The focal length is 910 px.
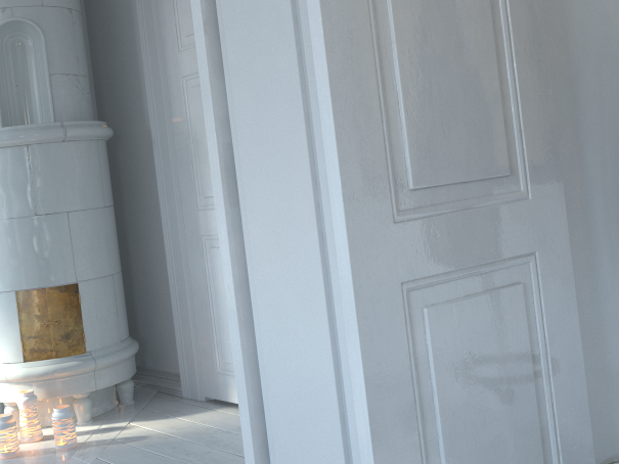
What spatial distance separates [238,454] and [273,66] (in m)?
1.99

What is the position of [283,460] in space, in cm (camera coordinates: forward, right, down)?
(186, -5, 46)

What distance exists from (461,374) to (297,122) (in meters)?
0.59

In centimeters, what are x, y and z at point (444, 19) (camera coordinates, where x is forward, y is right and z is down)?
(181, 27, -42)

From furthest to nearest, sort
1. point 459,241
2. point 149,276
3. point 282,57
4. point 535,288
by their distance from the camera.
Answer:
1. point 149,276
2. point 535,288
3. point 459,241
4. point 282,57

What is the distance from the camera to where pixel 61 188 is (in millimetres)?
3917

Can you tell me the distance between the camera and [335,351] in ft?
5.62

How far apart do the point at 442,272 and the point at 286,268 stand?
0.98 feet

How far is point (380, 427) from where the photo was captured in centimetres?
166

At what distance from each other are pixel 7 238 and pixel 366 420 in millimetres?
2654

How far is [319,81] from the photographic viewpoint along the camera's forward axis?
5.31 ft

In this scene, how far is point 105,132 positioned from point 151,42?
1.56ft

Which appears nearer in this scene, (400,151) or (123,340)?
(400,151)

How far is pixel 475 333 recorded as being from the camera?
72.4 inches

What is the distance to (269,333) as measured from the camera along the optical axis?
6.04 feet

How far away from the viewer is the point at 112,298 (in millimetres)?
4114

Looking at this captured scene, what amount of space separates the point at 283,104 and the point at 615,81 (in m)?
1.06

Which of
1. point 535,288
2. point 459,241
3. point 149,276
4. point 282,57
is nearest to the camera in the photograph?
point 282,57

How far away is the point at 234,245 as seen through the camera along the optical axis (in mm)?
1899

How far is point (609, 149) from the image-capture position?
2333mm

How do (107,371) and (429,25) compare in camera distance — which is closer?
(429,25)

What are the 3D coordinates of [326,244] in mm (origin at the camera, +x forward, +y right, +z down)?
(1700, 32, 23)

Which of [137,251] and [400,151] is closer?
[400,151]
